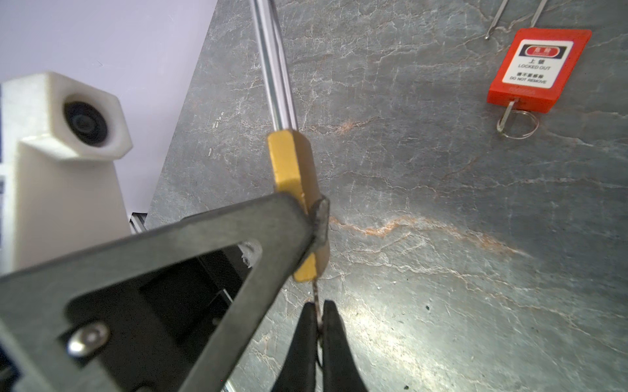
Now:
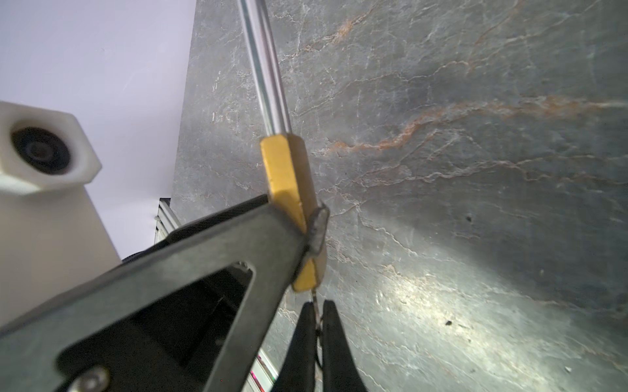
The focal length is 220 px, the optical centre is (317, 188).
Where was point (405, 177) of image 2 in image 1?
[384, 262]
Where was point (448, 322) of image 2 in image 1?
[406, 387]
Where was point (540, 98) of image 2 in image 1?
[479, 233]
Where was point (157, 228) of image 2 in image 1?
hidden
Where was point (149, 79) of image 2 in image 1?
[144, 98]
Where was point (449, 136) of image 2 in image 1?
[419, 240]
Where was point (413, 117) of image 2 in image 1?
[393, 217]
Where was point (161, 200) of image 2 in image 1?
[133, 214]
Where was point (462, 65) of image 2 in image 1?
[431, 190]
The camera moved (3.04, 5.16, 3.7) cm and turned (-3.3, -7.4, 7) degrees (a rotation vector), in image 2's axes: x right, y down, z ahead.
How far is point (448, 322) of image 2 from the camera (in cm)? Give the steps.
Match in image 1: (406, 387)
Lens distortion: small, but non-square pixels can throw off triangulation
Depth ≈ 14.3 cm
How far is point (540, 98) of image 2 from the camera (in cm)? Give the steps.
Match in image 1: (479, 233)
Lens distortion: small
With the camera's turn undone = (479, 233) rotated by (3.3, 7.4, -7) degrees = (530, 200)
Disparity in y = 200 - 98 = 102 px
Pixels from centre = 200 - 188 = 12 px
Depth = (focal length · move down - pixels from centre · move ahead) / disparity = (220 · 5.16 - 12 · 3.7) / 102 = (1135.2 - 44.4) / 102 = 1090.8 / 102 = 10.7 cm
